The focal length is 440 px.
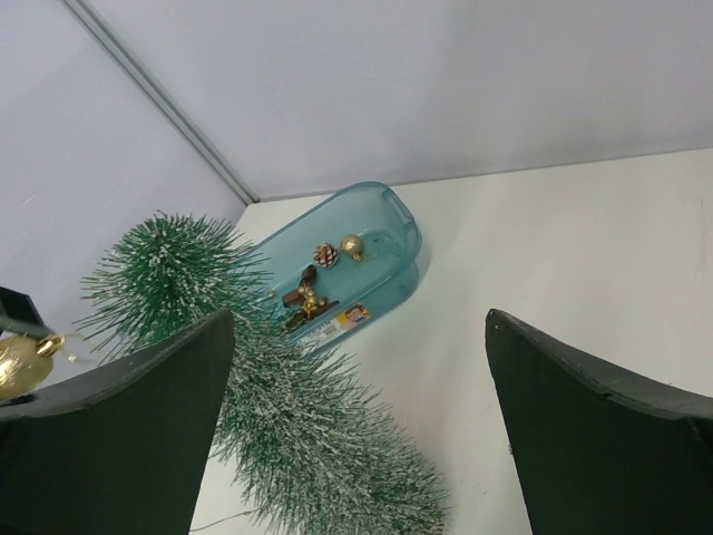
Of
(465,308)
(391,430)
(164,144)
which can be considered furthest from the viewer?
(164,144)

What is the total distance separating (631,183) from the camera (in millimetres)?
576

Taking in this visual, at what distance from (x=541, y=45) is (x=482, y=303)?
33.9cm

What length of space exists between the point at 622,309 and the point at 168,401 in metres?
0.50

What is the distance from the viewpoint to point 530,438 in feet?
0.36

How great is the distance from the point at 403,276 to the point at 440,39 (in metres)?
0.33

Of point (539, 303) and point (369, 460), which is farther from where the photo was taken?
point (539, 303)

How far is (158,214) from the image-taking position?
92.2 centimetres

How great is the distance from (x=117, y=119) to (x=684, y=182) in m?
0.96

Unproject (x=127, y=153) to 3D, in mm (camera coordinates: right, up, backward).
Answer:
(-470, 234, -868)

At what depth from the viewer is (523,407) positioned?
11.5 cm

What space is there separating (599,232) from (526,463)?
1.703 ft

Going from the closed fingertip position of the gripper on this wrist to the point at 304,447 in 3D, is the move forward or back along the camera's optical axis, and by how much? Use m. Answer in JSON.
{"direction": "forward", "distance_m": 0.118}

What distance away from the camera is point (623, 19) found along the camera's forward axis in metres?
0.49

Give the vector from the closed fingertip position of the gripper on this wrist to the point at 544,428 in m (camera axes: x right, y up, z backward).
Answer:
(0.044, -0.020, 0.048)

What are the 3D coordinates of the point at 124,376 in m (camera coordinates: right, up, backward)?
(-0.048, -0.022, -0.088)

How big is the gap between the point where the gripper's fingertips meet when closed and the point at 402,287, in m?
0.47

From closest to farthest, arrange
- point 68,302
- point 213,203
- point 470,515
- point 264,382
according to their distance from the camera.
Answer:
point 264,382 < point 470,515 < point 68,302 < point 213,203

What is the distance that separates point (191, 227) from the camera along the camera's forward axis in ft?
0.59

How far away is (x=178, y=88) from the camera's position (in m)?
0.87

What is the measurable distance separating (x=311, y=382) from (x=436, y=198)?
0.55 m

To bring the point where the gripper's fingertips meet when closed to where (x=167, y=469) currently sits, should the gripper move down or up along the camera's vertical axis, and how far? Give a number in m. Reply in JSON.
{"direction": "down", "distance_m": 0.029}

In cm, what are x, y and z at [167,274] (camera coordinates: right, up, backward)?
(-7.9, -0.2, -17.7)

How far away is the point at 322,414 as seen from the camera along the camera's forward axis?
270 mm

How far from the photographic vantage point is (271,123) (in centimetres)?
85.4

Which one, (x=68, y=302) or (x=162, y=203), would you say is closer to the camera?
(x=68, y=302)

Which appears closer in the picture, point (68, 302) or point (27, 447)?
point (27, 447)
